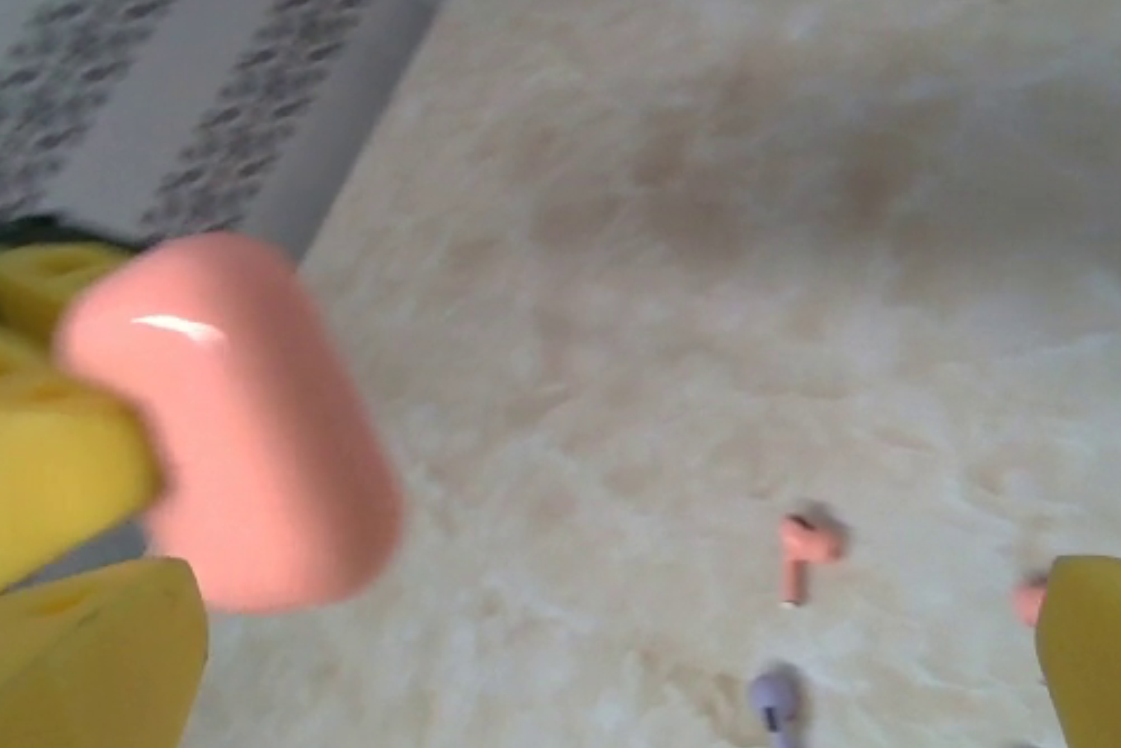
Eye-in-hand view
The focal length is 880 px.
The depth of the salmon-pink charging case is one hundred twenty-four millimetres.
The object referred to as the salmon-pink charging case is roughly fifty-seven millimetres long.
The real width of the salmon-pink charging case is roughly thirty millimetres.
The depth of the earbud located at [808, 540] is three hundred six millimetres.
